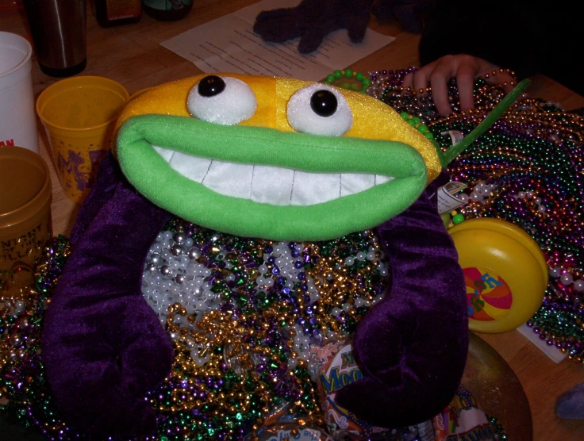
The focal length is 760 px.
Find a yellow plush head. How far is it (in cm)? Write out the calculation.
Pixel: (274, 155)
Edge pixels: (119, 140), (438, 171)
Size in the image = √((438 − 119)² + (171 − 140)²) = 321 px
True size ≈ 23.8 cm
Distance = focal length × true size ÷ size in the image = 760 × 23.8 ÷ 321 = 56.3 cm
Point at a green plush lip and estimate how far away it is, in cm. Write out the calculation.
Pixel: (272, 155)
Edge pixels: (120, 160), (420, 193)
Size in the image = √((420 − 120)² + (193 − 160)²) = 302 px
True size ≈ 22.2 cm
Distance = focal length × true size ÷ size in the image = 760 × 22.2 ÷ 302 = 55.9 cm
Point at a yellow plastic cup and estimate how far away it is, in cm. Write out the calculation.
Pixel: (79, 127)
Edge pixels: (70, 198), (87, 76)
Size in the image = √((87 − 70)² + (198 − 76)²) = 123 px
True size ≈ 14.0 cm
Distance = focal length × true size ÷ size in the image = 760 × 14.0 ÷ 123 = 86.5 cm
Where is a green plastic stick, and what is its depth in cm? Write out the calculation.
Pixel: (486, 122)
Edge pixels: (443, 162), (528, 80)
Size in the image = √((528 − 443)² + (162 − 80)²) = 118 px
True size ≈ 11.1 cm
Distance = focal length × true size ÷ size in the image = 760 × 11.1 ÷ 118 = 71.5 cm
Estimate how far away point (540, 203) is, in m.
0.85
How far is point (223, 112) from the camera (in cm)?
55.0
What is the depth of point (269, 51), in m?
1.19
